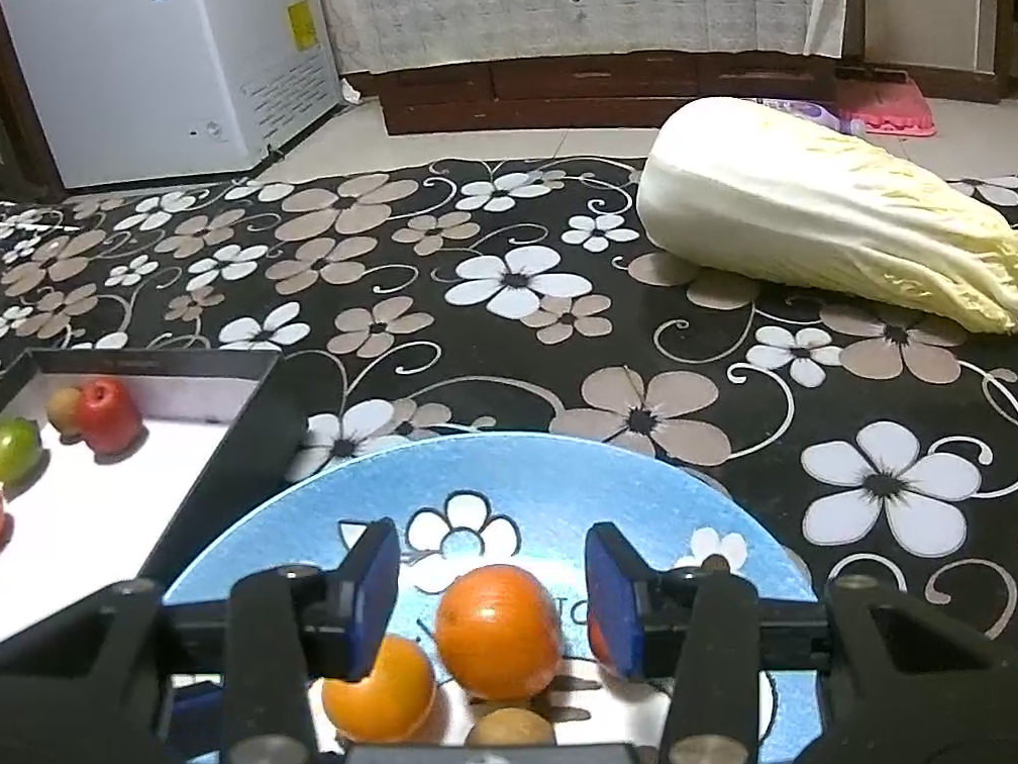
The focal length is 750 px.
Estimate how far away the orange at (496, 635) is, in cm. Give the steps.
Real size ≈ 3.5 cm
Endpoints: (434, 638), (560, 632)
Apparent size = √((560 - 434)² + (638 - 632)²) = 126 px
Distance from the camera = focal length · real size / apparent size = 750 · 3.5 / 126 = 20.8 cm
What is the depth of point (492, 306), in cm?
38.3
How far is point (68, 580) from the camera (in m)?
0.272
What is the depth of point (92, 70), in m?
1.805
